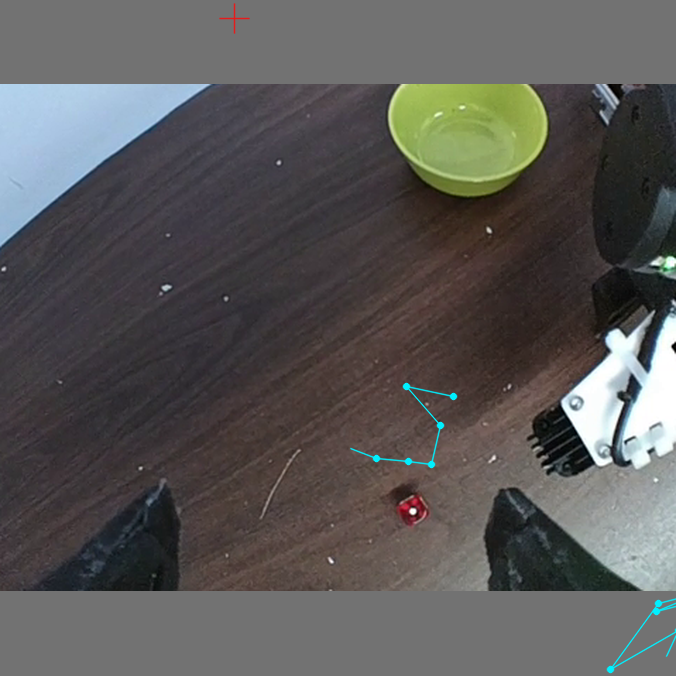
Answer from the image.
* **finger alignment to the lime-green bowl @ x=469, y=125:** 10.9 centimetres to the right, 4.7 centimetres up
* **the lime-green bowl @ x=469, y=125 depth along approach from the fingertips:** 30.8 centimetres
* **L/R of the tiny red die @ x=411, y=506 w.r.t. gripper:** right
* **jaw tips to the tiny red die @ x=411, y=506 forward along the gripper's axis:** 11.9 centimetres
